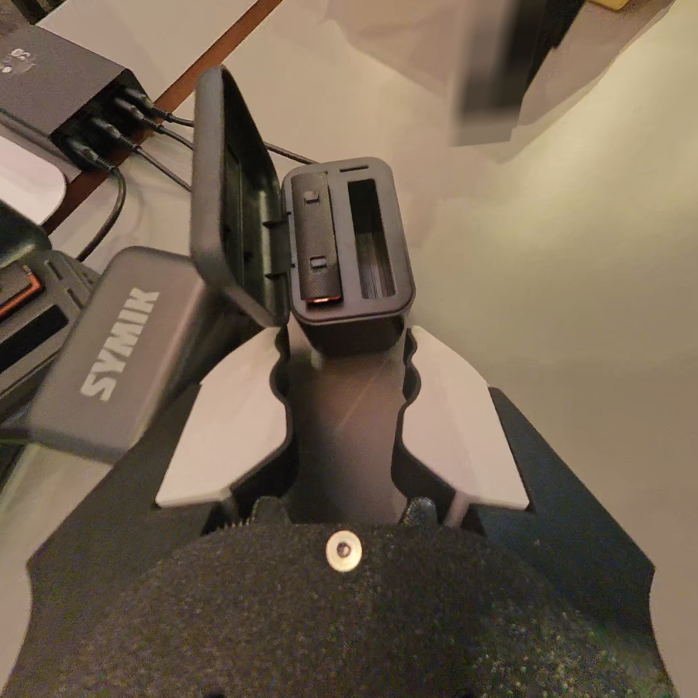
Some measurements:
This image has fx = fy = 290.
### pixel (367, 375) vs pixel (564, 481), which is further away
Pixel (367, 375)

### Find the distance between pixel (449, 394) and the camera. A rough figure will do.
3 in

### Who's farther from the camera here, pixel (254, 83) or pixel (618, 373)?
Pixel (254, 83)

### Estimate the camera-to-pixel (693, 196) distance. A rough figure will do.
7 in

